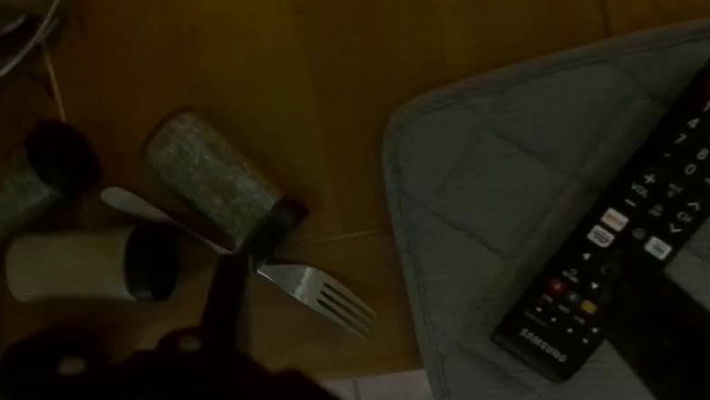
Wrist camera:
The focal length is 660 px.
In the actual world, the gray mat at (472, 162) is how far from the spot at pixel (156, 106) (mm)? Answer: 181 millimeters
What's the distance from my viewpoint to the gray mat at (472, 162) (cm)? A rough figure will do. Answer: 34 centimeters
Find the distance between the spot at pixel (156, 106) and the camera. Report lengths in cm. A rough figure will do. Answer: 37 centimeters
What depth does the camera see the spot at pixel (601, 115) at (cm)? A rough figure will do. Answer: 33 centimeters
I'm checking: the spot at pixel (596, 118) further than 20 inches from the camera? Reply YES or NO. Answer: NO
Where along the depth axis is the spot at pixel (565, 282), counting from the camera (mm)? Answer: 320 millimeters
